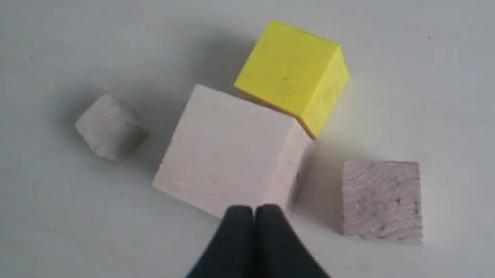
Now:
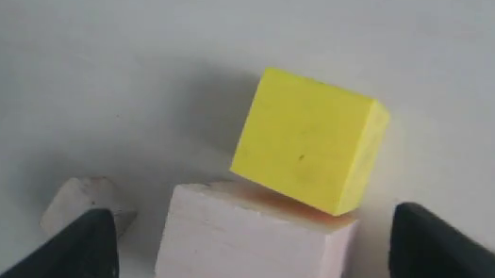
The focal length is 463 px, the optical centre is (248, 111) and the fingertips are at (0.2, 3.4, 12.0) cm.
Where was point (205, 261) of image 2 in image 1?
[209, 132]
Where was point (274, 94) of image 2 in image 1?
[272, 37]
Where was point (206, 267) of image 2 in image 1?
[210, 135]
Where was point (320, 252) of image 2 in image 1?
[287, 128]
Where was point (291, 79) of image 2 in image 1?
[285, 28]
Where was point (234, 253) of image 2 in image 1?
[230, 127]
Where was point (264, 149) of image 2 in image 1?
[260, 72]
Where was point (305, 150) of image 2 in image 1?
[288, 74]
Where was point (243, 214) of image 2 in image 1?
[241, 103]
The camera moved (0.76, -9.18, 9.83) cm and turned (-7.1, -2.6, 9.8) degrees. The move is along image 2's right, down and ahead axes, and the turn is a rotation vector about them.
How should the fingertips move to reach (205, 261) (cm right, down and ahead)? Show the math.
Same point in image 1: (209, 132)
Lens distortion: small
Corrected for the turn = (209, 132) rotated by (7.1, 2.6, -9.8) degrees = (229, 79)
Shift in y = 79 - 261 = -182 px
Pixels from centre = 79 - 111 = -32 px
Depth = (focal length * move down - pixels from centre * move ahead) / shift = (463 * (-9.18) - (-32) * 9.83) / (-182) = (-4250.34 - (-314.56)) / (-182) = -3935.78 / (-182) = 21.6 cm
Right of the camera = (x - centre x) * depth / focal length = (205 - 248) * 21.6 / 463 = -2.0 cm
Down from the camera = (y - centre y) * depth / focal length = (261 - 111) * 21.6 / 463 = 7.0 cm
Offset = (right, down, depth) - fingertips = (-2.0, 7.0, 21.6) - (0.2, 3.4, 12.0) = (-2.2, 3.6, 9.6) cm
Is that point where the fingertips would close? no
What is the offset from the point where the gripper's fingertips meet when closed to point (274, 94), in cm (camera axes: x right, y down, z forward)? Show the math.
Same point in image 1: (272, 37)
Lens distortion: small
Corrected for the turn = (272, 37) rotated by (7.1, 2.6, -9.8) degrees = (276, -28)
Shift in y = -28 - 94 = -122 px
Pixels from centre = -28 - 111 = -139 px
Depth = (focal length * move down - pixels from centre * move ahead) / shift = (463 * (-9.18) - (-139) * 9.83) / (-122) = (-4250.34 - (-1366.37)) / (-122) = -2883.97 / (-122) = 23.6 cm
Right of the camera = (x - centre x) * depth / focal length = (274 - 248) * 23.6 / 463 = 1.3 cm
Down from the camera = (y - centre y) * depth / focal length = (94 - 111) * 23.6 / 463 = -0.9 cm
Offset = (right, down, depth) - fingertips = (1.3, -0.9, 23.6) - (0.2, 3.4, 12.0) = (1.1, -4.3, 11.6) cm
Is that point where the fingertips would close? no
